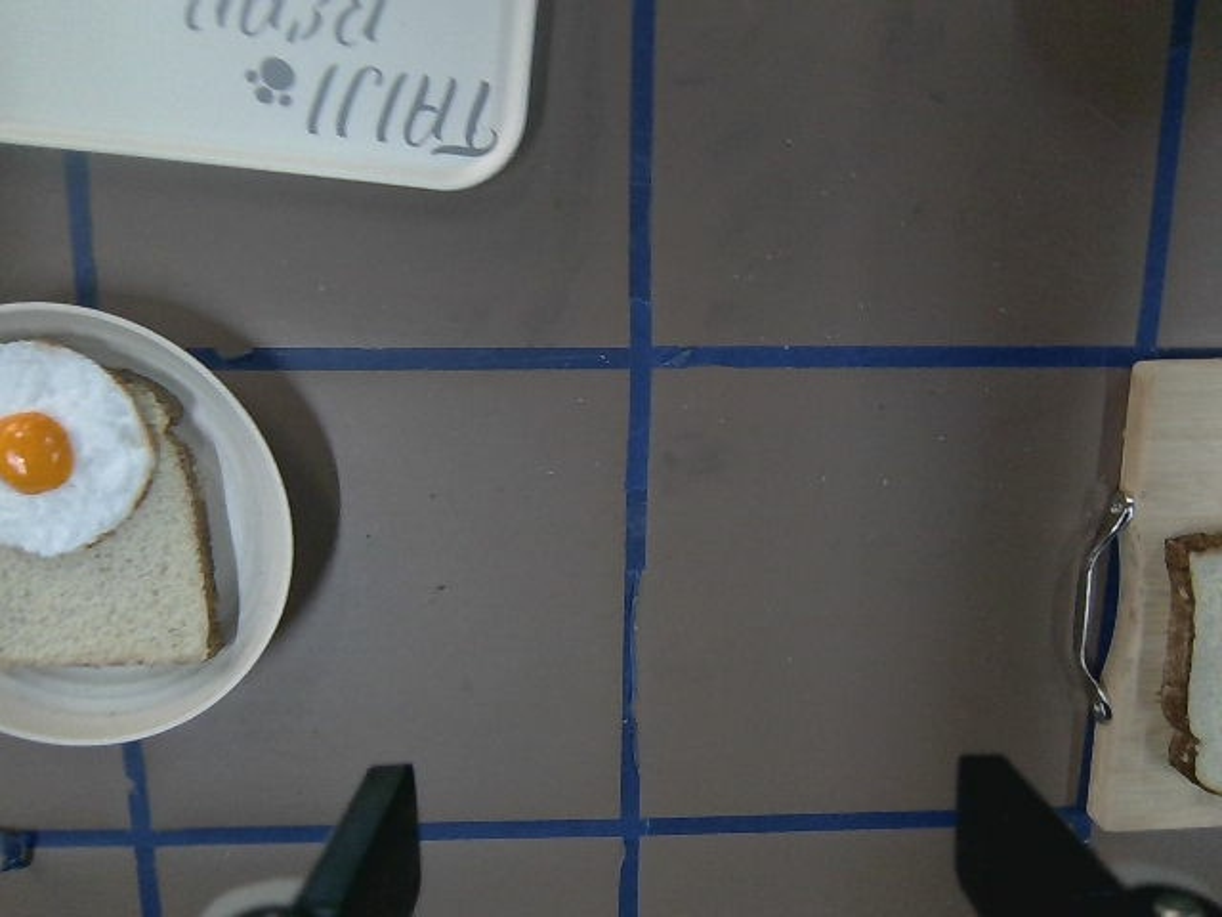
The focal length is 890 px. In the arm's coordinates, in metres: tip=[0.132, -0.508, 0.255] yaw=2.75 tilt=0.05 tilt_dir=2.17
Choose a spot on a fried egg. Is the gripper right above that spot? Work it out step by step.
Fried egg: pixel (79, 459)
Where the gripper would land: (617, 505)
Offset right in the picture ≈ -0.229 m
Offset up in the picture ≈ 0.033 m
Picture right, in the arm's axes = (cos(yaw), sin(yaw)) = (cos(2.75), sin(2.75)) = (-0.924, 0.382)
Picture up, in the arm's axes = (-sin(yaw), cos(yaw)) = (-0.382, -0.924)
Move = offset right × picture right + offset up × picture up = -0.229 × (-0.924, 0.382) + 0.033 × (-0.382, -0.924) = (0.199, -0.118) m
Goal = tip + move = (0.132, -0.508) + (0.199, -0.118) = (0.331, -0.626) m
Length of the move = √(0.199² + (-0.118)²) = 0.231 m
Lined up (within 0.02 m)? 0.231 ≥ 0.02, so no
